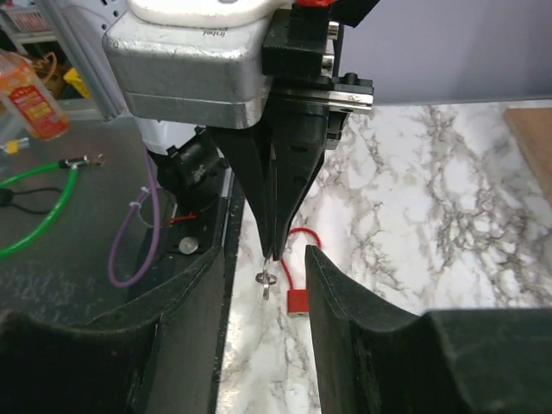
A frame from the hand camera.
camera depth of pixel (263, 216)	8.0 inches
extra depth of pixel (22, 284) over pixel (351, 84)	14.4 inches
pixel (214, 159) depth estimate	19.3 inches
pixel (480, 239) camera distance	18.9 inches
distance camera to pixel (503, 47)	24.8 inches
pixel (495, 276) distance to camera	17.5 inches
